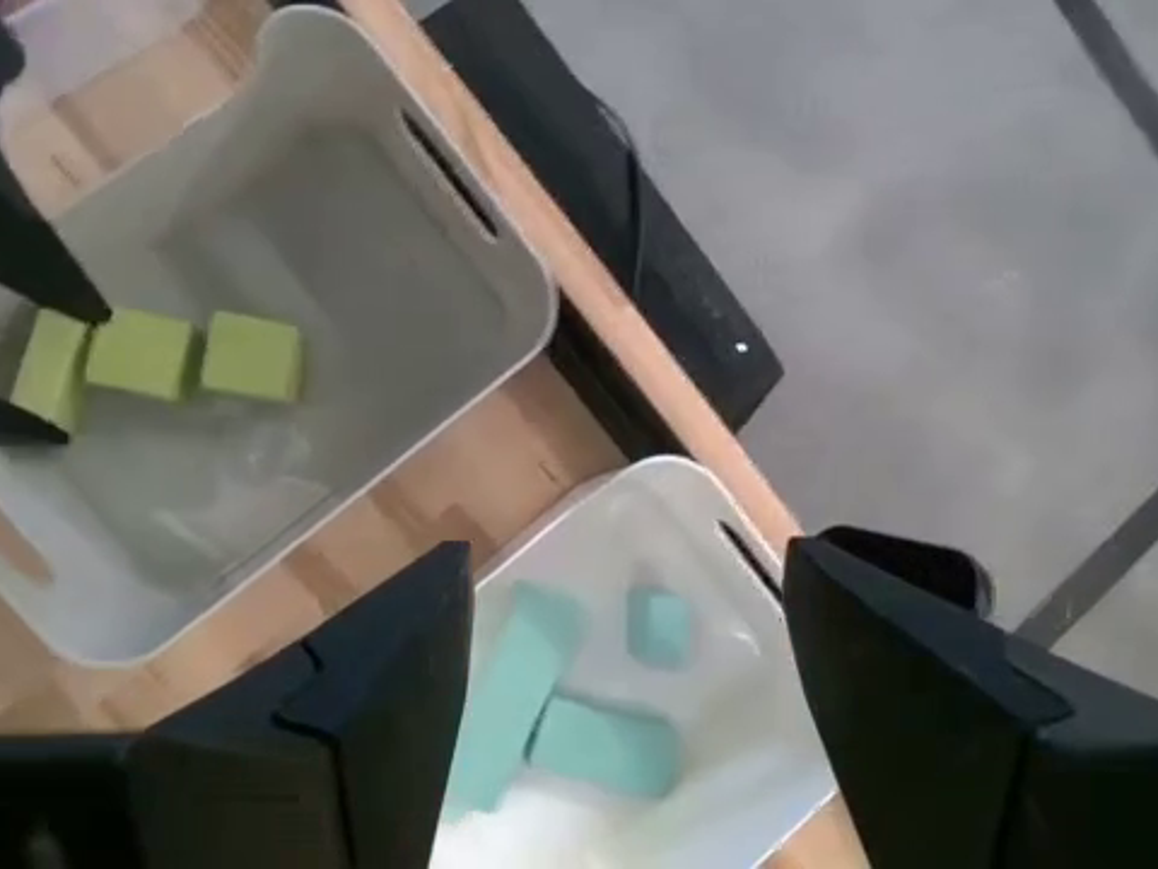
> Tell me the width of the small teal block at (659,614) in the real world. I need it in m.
0.030
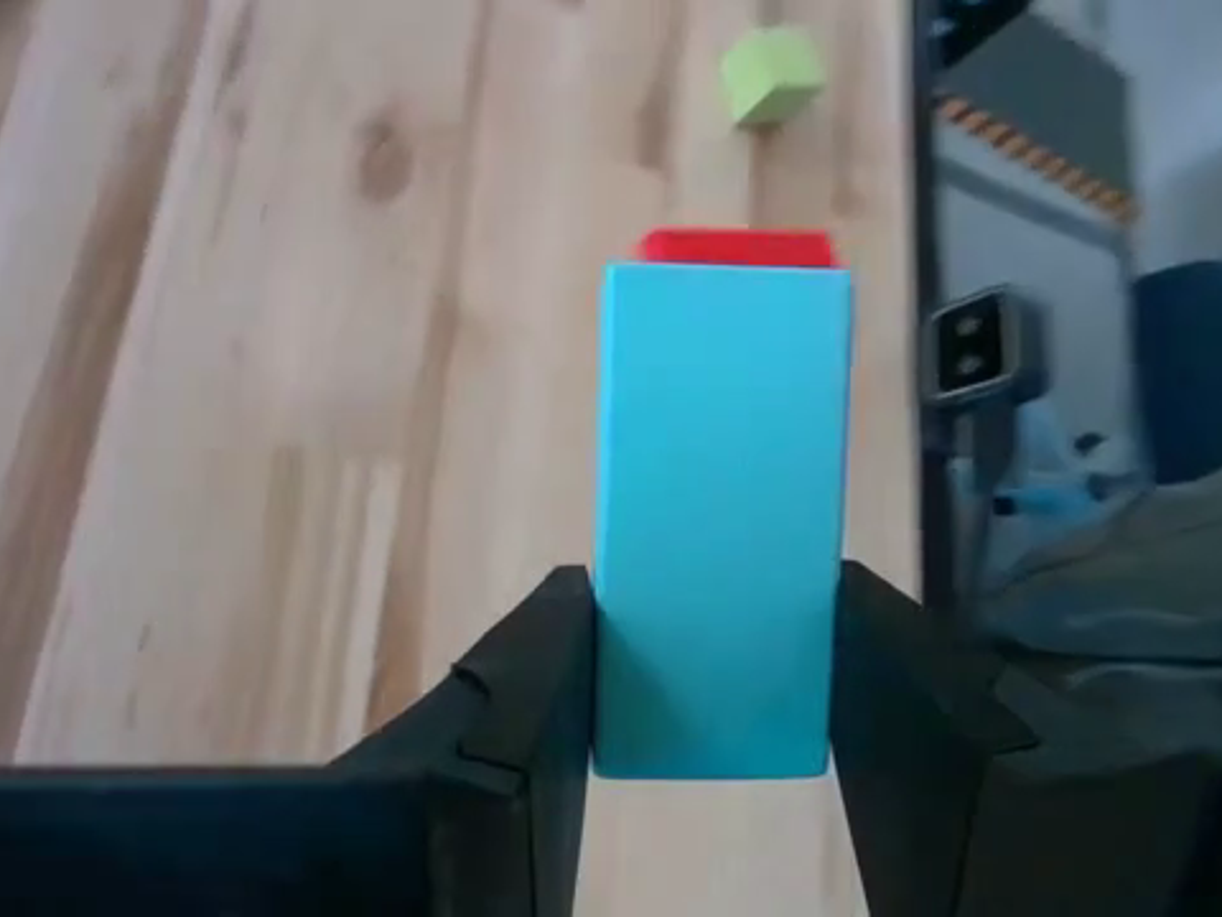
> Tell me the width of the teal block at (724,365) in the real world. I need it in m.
0.029
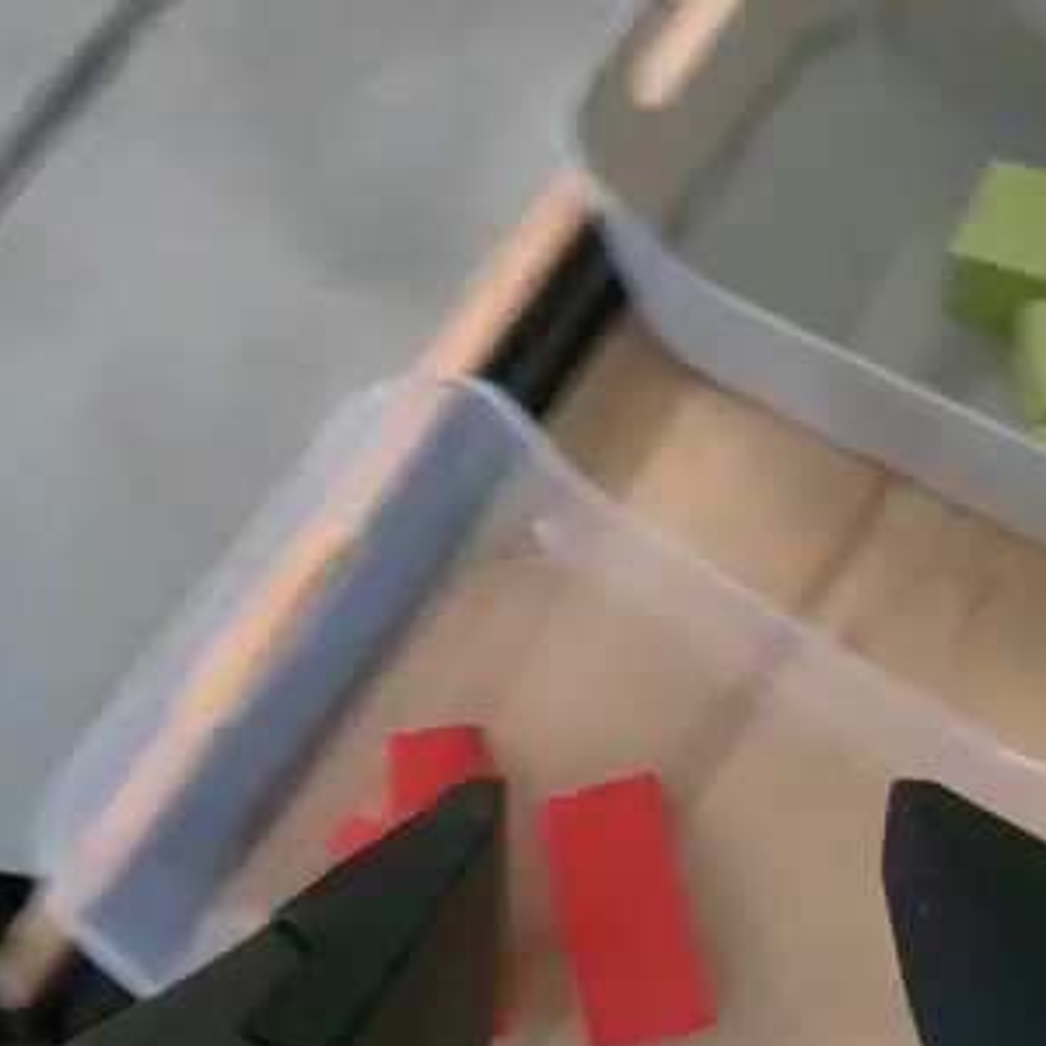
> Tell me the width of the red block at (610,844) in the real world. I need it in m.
0.030
